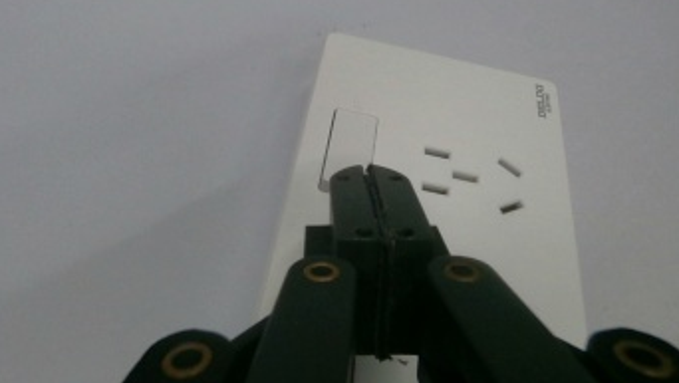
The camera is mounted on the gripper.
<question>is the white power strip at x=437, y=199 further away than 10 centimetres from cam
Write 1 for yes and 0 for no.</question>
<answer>1</answer>
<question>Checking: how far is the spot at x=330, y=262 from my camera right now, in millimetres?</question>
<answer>It's 74 millimetres away.</answer>
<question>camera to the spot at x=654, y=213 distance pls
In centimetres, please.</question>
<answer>Close to 16.8 centimetres.</answer>
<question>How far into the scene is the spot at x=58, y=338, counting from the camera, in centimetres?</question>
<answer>I'd say 11.6 centimetres.</answer>
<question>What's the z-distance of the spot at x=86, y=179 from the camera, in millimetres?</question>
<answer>It's about 138 millimetres away.</answer>
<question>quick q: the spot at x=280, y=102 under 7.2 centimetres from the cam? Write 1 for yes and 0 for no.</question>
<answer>0</answer>
